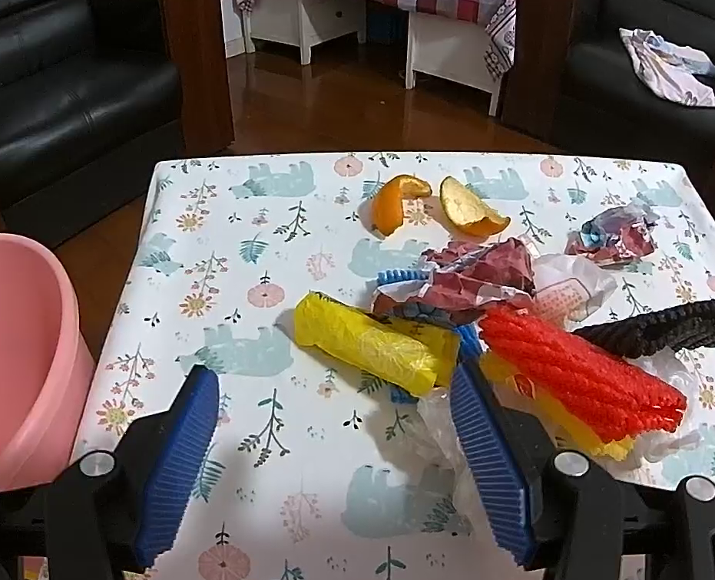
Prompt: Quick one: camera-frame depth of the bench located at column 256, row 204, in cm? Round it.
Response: Roughly 35 centimetres.

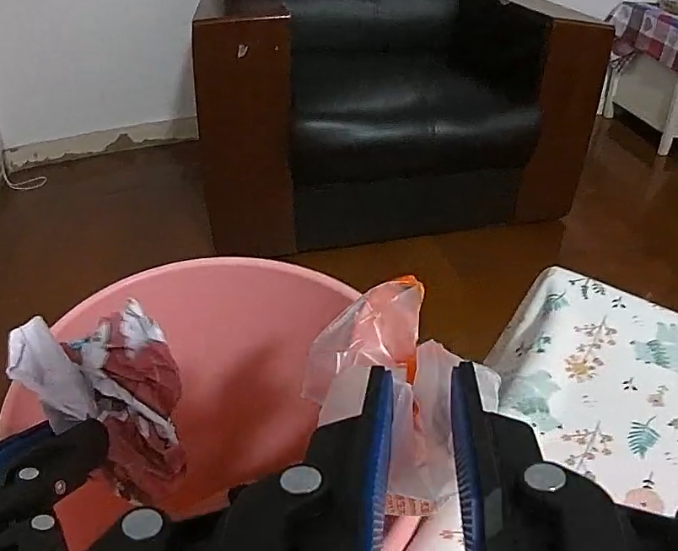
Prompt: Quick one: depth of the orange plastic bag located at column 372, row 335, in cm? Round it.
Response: Roughly 16 centimetres.

